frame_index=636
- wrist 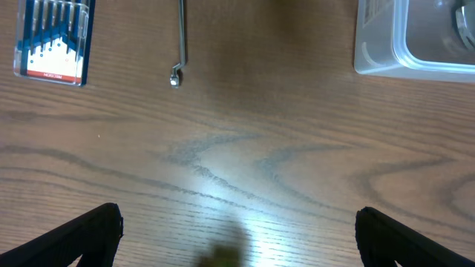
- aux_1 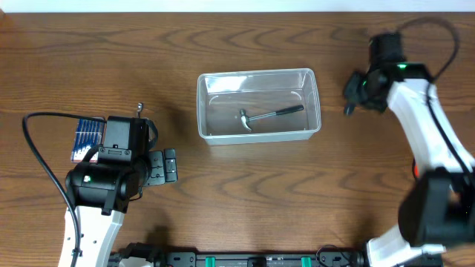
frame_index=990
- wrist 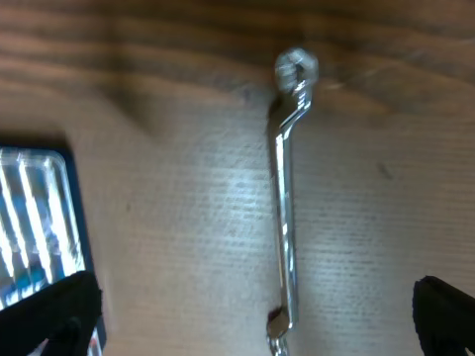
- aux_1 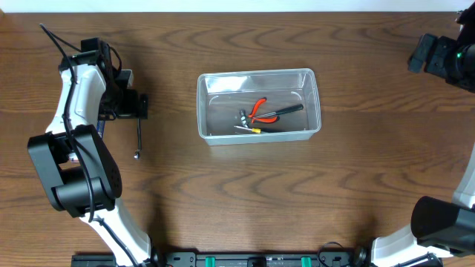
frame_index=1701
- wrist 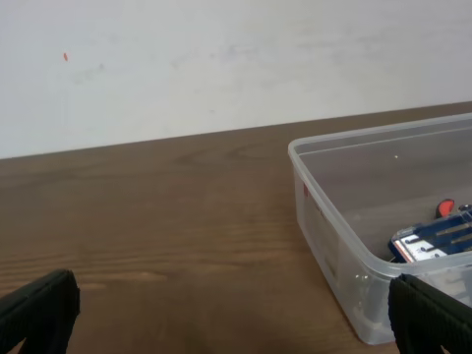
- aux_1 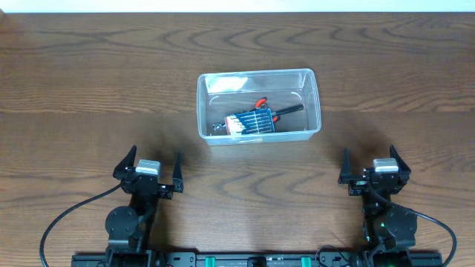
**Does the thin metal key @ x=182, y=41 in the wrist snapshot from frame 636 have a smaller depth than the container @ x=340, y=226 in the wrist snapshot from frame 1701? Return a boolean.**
False

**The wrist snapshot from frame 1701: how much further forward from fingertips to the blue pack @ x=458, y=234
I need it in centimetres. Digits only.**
16.2

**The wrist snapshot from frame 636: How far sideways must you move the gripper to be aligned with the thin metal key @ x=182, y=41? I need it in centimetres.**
6.2 to the left

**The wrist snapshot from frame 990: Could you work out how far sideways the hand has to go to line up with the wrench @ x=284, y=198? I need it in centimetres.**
1.3 to the right

